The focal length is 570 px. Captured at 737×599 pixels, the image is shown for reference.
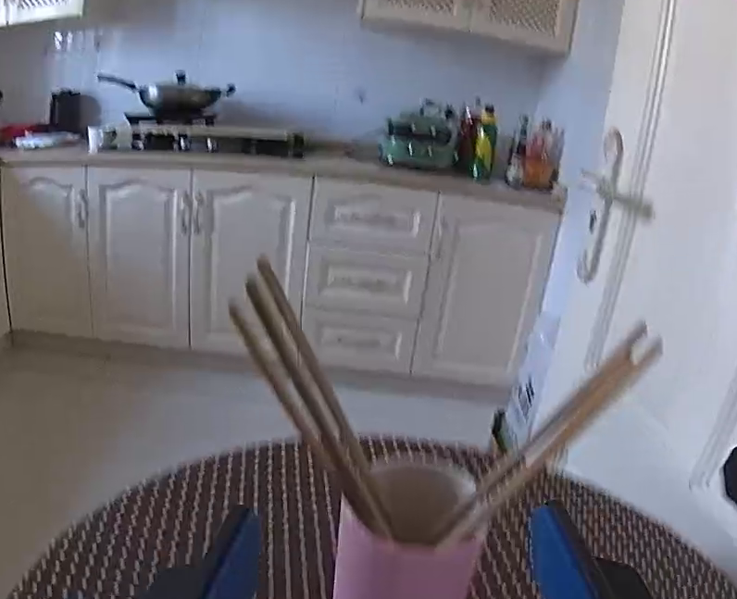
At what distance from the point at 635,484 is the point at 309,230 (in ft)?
3.93

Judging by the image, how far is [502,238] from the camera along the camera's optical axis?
1618 mm

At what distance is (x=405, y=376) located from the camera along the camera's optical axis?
1802 mm

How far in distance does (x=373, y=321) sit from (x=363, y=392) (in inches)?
8.57

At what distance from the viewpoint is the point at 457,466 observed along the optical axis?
1.492 feet

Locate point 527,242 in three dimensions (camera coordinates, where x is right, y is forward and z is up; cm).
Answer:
(45.1, 161.8, 17.0)

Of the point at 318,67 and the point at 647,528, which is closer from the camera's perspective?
the point at 647,528

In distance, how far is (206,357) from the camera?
179.0cm

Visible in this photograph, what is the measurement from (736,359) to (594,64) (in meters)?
1.18

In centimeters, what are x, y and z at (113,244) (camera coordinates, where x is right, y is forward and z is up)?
(-77.8, 165.5, 18.2)

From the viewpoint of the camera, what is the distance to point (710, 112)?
550 millimetres

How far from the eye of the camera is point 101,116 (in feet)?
5.87

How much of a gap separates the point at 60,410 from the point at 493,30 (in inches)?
65.43

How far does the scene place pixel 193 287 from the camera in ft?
5.62

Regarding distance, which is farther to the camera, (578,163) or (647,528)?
(578,163)

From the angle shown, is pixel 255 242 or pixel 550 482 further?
pixel 255 242

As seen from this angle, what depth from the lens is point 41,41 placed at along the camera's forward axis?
1671 mm

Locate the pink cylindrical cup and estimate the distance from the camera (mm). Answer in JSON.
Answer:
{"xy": [403, 585], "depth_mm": 258}
